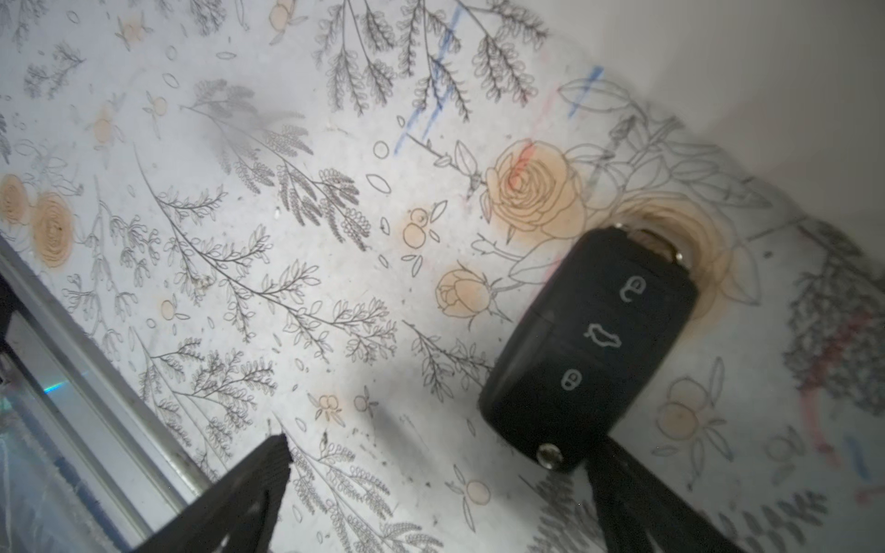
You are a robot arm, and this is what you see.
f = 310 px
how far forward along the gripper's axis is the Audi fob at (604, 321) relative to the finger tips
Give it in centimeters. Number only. 0.6
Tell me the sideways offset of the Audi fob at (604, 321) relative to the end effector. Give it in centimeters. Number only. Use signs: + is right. 4.4
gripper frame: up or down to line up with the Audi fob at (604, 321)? up
